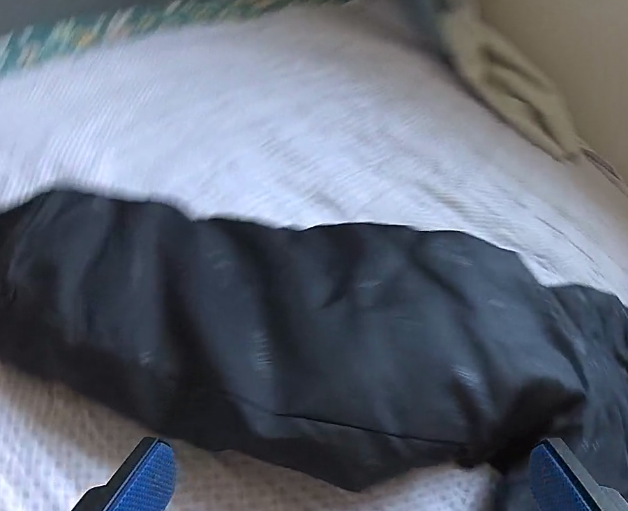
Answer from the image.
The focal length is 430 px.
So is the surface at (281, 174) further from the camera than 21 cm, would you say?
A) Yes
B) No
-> A
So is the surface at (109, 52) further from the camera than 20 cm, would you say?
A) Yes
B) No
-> A
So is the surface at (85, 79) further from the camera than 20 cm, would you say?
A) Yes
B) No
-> A
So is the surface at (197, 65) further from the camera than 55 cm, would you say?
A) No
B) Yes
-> A
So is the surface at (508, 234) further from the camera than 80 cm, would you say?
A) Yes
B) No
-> B
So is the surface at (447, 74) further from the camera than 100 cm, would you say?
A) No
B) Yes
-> A
